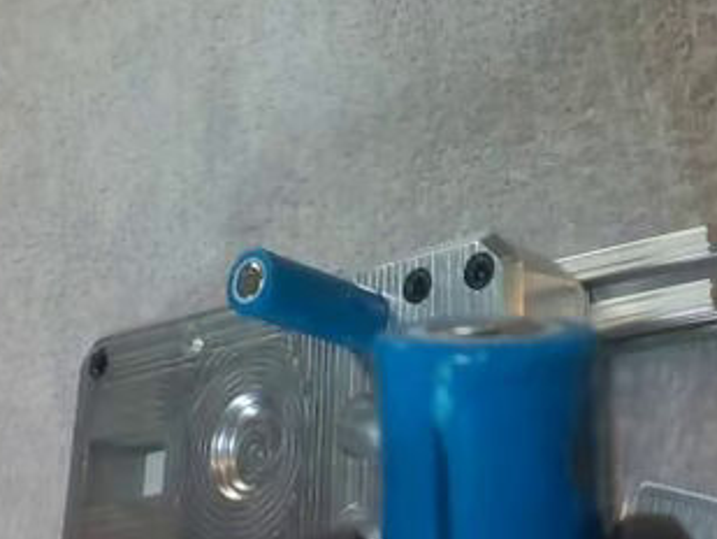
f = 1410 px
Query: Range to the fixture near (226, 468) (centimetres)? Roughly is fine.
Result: 43 centimetres
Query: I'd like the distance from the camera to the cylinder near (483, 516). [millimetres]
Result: 89 millimetres
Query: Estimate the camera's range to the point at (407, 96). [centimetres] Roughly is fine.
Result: 50 centimetres
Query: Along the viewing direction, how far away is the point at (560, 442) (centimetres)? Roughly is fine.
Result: 9 centimetres
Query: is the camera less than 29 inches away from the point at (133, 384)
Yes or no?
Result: Yes
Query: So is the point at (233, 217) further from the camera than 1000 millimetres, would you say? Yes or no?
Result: No
